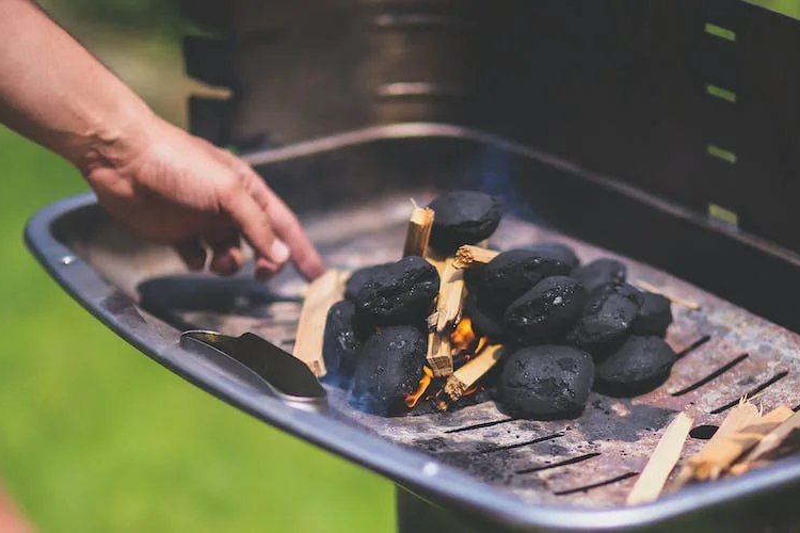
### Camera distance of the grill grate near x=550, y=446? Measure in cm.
Approximately 120.6 cm.

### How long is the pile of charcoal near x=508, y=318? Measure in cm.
Approximately 21.9 cm.

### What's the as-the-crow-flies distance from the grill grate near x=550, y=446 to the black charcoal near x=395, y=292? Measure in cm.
Approximately 14.2 cm.

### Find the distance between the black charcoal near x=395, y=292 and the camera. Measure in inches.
Approximately 49.1 in.

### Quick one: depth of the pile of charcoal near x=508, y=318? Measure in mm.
Approximately 1261 mm.

